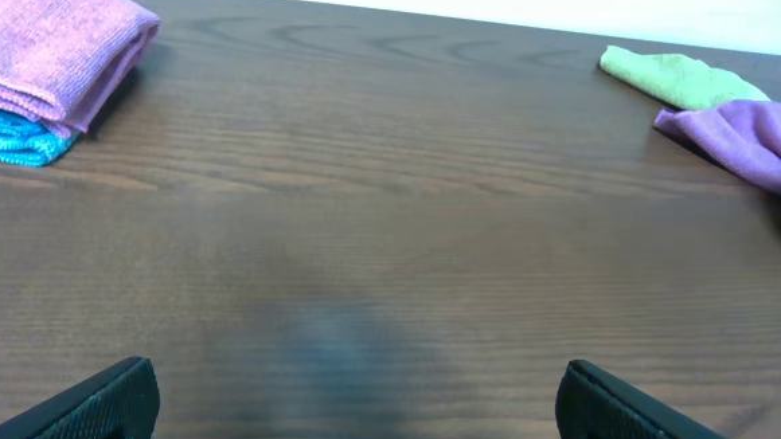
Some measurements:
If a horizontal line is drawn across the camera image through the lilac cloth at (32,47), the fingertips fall below it.
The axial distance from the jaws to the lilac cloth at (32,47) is 23.5 cm.
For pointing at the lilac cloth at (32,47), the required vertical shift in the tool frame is up.
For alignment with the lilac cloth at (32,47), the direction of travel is left.
